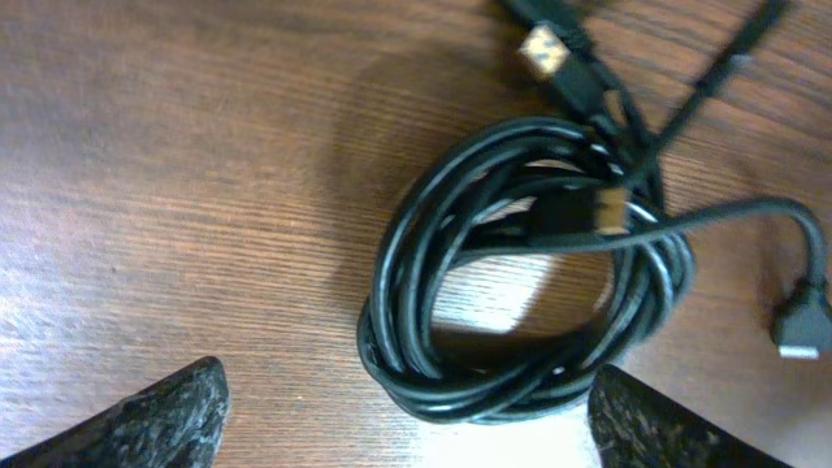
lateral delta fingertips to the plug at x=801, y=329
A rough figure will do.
18 cm right to line up with the plug at x=801, y=329.
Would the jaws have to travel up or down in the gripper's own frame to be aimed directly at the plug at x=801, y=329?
In the gripper frame, pointing straight at the plug at x=801, y=329 requires the gripper to move down.
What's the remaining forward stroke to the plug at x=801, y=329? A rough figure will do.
Still 9 cm.
